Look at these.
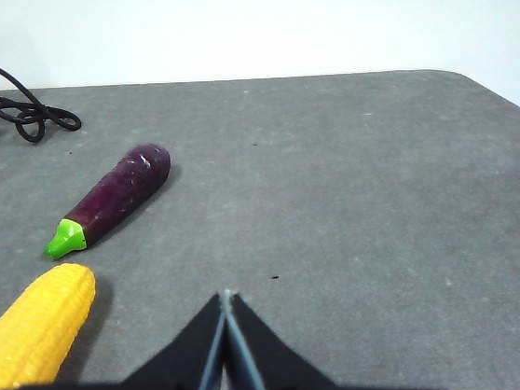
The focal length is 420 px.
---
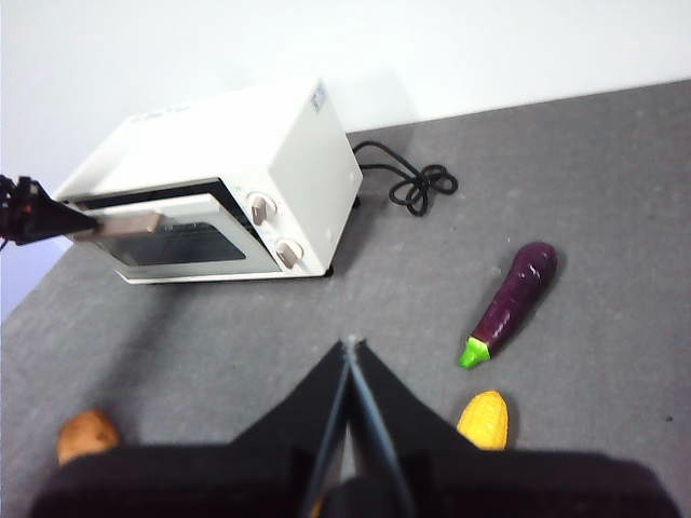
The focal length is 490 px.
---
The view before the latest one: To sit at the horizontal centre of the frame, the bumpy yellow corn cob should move right.
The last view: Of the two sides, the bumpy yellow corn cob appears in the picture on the right.
